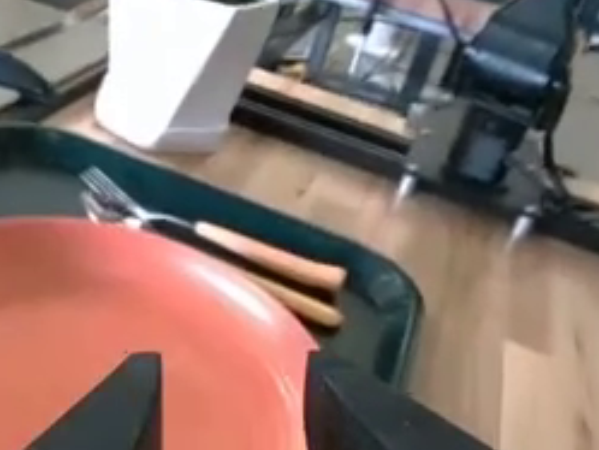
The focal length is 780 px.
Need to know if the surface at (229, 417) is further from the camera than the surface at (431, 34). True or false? false
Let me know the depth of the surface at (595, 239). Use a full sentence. Looking through the camera, the surface at (595, 239) is about 75.1 centimeters away.
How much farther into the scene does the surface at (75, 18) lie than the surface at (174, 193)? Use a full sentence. How much farther the surface at (75, 18) is than the surface at (174, 193) from the camera: 309.0 centimeters.
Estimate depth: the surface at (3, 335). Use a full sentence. From the viewpoint of this photo, the surface at (3, 335) is 40.4 centimeters away.
